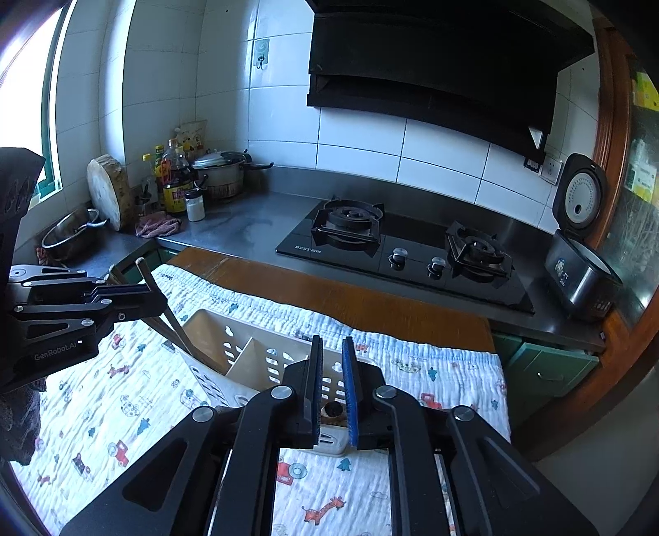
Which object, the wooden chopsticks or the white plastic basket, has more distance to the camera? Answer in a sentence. Out of the wooden chopsticks and the white plastic basket, the one further from the camera is the white plastic basket.
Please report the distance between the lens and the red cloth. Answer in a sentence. From the viewpoint of this photo, the red cloth is 27.8 in away.
